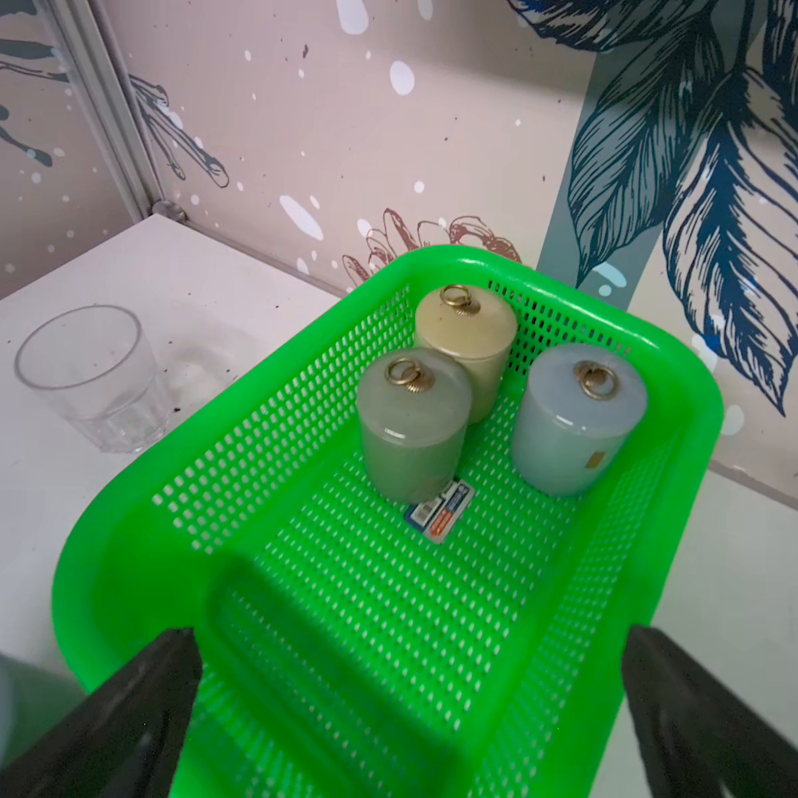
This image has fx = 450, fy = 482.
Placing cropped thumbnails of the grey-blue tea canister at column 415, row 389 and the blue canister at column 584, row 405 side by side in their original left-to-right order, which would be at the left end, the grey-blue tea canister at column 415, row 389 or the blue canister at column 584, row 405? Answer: the grey-blue tea canister
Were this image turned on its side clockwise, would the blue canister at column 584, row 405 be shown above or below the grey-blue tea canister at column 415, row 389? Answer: below
